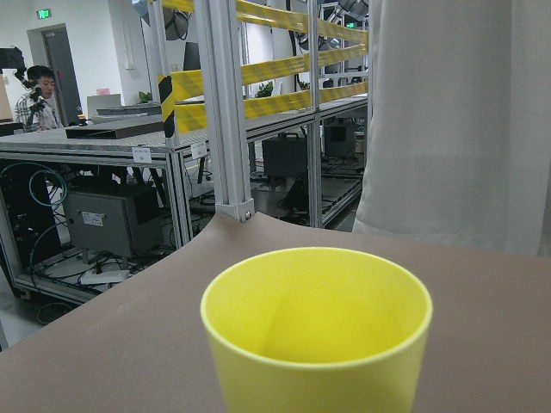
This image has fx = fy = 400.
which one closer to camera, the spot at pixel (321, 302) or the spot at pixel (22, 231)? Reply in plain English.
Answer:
Between the spot at pixel (321, 302) and the spot at pixel (22, 231), the lens is nearest to the spot at pixel (321, 302).
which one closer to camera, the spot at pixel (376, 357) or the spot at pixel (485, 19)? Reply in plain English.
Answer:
Between the spot at pixel (376, 357) and the spot at pixel (485, 19), the lens is nearest to the spot at pixel (376, 357).
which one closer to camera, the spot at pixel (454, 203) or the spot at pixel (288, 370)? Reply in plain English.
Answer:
Between the spot at pixel (454, 203) and the spot at pixel (288, 370), the lens is nearest to the spot at pixel (288, 370).
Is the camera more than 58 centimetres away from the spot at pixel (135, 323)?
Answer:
No
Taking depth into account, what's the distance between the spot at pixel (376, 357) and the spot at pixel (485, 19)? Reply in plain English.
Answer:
The direct distance between the spot at pixel (376, 357) and the spot at pixel (485, 19) works out to 90.2 centimetres.
